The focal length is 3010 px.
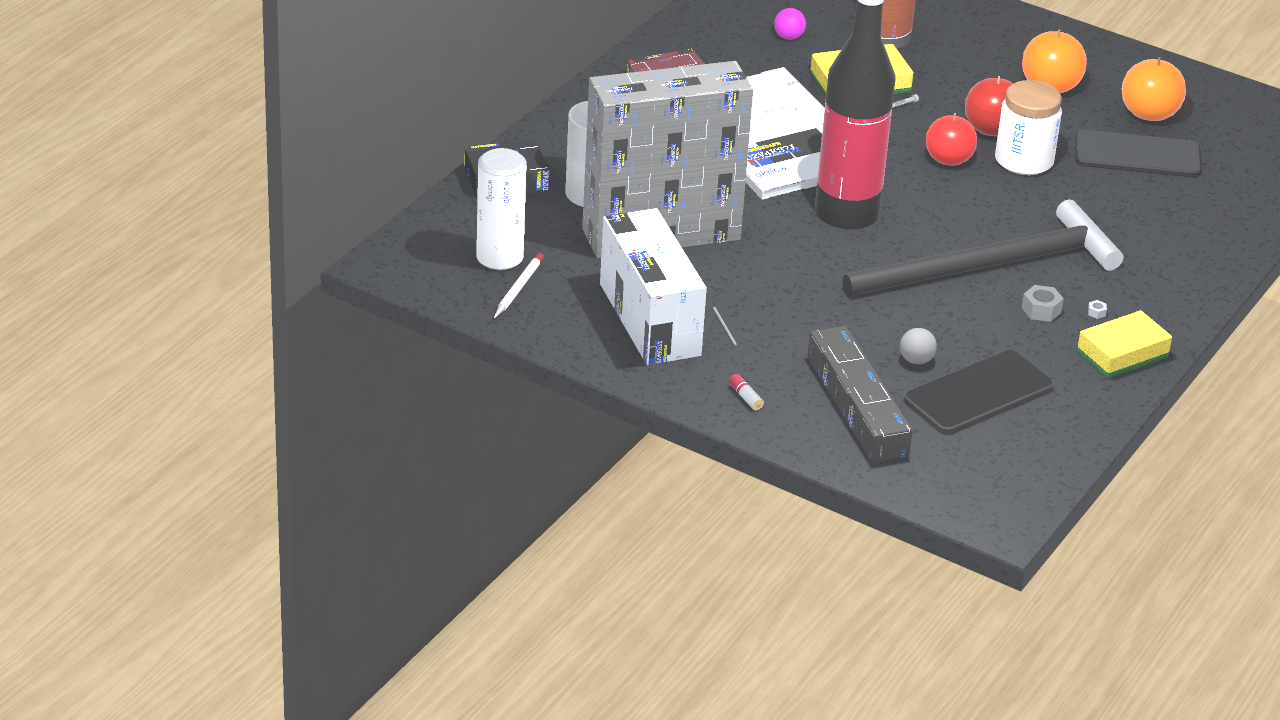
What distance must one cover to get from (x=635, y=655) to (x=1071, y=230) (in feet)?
3.110

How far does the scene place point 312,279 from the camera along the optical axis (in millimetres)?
3432

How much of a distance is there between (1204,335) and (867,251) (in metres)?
0.392

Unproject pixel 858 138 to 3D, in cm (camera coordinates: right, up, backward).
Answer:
(24.7, 25.0, -339.8)

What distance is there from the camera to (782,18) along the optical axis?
3783 millimetres

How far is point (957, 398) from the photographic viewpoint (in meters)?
3.212

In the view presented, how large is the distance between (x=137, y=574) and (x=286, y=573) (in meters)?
0.539

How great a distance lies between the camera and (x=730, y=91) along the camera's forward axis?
3316mm

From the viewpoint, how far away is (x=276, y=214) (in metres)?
3.332

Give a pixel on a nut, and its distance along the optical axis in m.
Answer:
(1042,303), 3.339 m

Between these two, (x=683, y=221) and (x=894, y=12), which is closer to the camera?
(x=683, y=221)

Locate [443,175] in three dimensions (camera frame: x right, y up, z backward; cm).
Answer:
(-23.6, 22.2, -360.9)

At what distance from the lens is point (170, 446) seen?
4.346 metres

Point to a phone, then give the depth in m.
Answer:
(1137, 153), 3.618 m

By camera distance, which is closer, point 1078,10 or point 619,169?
point 619,169

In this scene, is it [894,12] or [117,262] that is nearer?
[894,12]

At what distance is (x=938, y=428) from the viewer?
3177 millimetres

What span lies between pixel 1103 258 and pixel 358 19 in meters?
0.883

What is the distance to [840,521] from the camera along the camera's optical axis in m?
4.285
